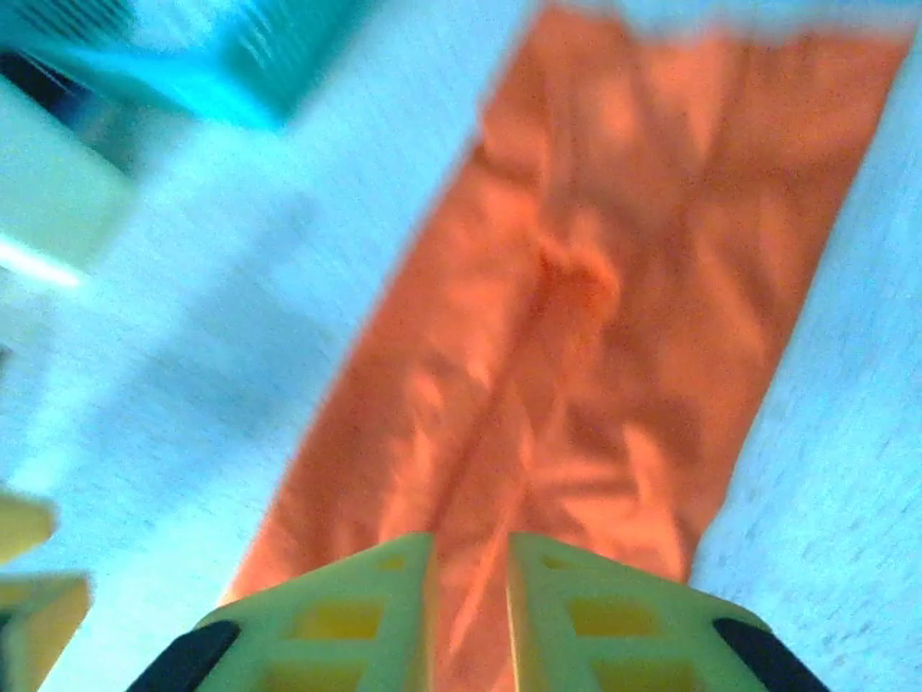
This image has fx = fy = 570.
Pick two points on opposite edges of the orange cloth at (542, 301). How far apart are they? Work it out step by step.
Actual span: about 22.9 cm
Edges: (418, 242), (759, 406)
Span in the image = sqrt((759 - 418)^2 + (406 - 242)^2) = 378 px
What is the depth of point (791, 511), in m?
0.26
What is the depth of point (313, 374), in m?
0.38
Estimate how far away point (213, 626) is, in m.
0.06
